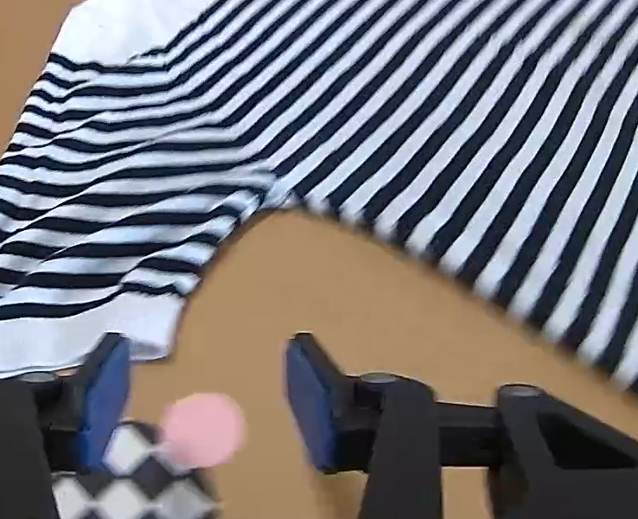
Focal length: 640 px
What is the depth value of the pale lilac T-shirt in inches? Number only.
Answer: Not visible.
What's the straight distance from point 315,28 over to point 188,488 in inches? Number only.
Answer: 9.0
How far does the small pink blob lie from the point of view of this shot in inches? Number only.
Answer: 7.9
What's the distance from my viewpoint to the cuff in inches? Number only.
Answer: 8.5
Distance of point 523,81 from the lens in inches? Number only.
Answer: 11.0
